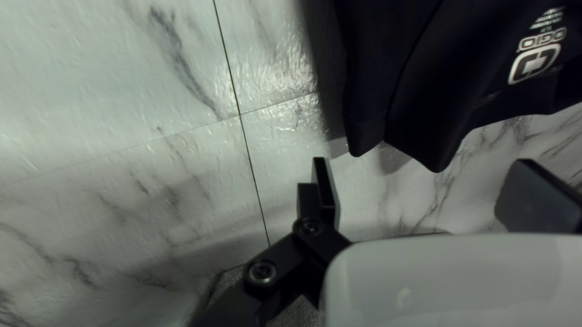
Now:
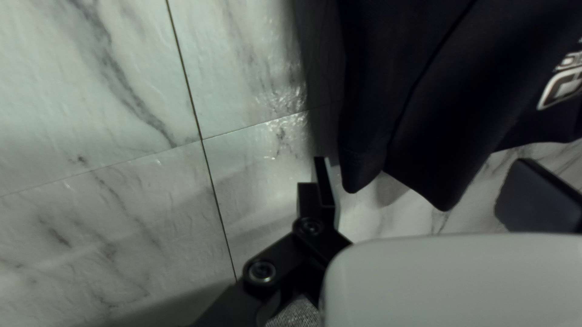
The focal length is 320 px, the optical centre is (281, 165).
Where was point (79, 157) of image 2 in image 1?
[157, 127]
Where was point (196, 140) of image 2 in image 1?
[236, 115]
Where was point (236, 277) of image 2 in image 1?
[266, 229]
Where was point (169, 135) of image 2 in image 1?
[217, 111]
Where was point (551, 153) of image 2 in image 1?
[549, 128]
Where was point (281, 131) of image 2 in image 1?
[299, 108]
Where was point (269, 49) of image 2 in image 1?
[287, 46]
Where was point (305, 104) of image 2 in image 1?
[316, 86]
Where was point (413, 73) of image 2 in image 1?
[400, 59]
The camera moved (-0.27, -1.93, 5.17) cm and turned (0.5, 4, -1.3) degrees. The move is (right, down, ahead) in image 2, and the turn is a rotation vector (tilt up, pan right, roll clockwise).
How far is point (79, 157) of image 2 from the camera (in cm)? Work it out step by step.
In image 1: (157, 127)
Lens distortion: small
With the camera's turn undone = (157, 127) rotated by (-0.5, -4, 1.3) degrees = (132, 126)
Shift in x = 132 - 79 = 53 px
Pixels from centre = 132 - 281 = -149 px
Depth = (focal length · move right - pixels from centre · move ahead) / shift = (320 · (-0.27) - (-149) · 5.17) / 53 = (-86.4 - (-770.33)) / 53 = 683.93 / 53 = 12.9 cm
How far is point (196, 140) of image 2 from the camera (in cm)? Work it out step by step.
In image 1: (236, 115)
Lens distortion: small
With the camera's turn undone = (236, 115) rotated by (-0.5, -4, 1.3) degrees = (214, 116)
Shift in y = 116 - 140 = -24 px
Pixels from centre = 116 - 165 = -49 px
Depth = (focal length · move down - pixels from centre · move ahead) / shift = (320 · (-1.93) - (-49) · 5.17) / (-24) = (-617.6 - (-253.33)) / (-24) = -364.27 / (-24) = 15.2 cm
